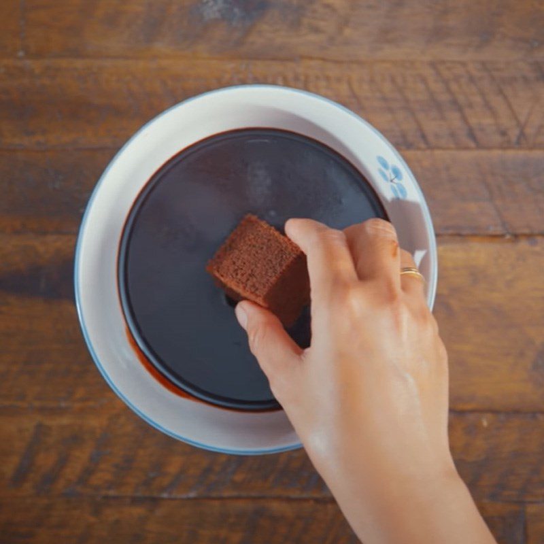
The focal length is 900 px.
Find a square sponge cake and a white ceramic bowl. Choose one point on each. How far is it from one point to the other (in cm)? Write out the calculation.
Square sponge cake: at (263, 269), depth ≈ 52.2 cm
White ceramic bowl: at (132, 183), depth ≈ 53.7 cm
Gap across the image ≈ 9.4 cm
Depth gap = 53.7 − 52.2 = 1.5 cm
Straight-line distance = √(gap across the image² + depth gap²) = √(9.4² + 1.5²) = 9.5 cm
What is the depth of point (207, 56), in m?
0.581
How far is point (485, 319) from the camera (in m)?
0.583
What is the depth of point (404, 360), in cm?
46.6
